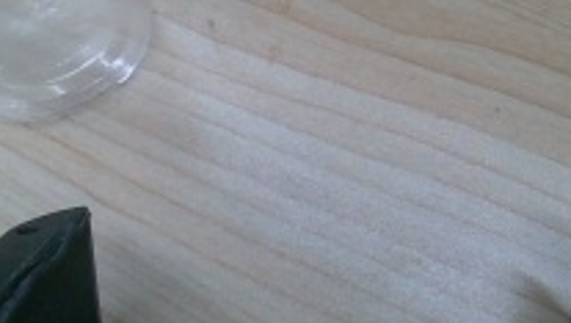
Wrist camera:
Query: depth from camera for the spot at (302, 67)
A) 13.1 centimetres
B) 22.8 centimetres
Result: A
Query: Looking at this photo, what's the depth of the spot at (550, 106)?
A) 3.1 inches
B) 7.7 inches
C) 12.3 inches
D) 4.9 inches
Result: D
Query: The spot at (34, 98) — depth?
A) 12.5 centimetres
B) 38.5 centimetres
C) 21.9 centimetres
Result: A
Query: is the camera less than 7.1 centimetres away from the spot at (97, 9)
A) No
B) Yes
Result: A
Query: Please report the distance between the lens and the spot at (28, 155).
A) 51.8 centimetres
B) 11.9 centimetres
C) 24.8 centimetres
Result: B
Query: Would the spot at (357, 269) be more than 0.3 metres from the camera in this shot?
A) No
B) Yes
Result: A
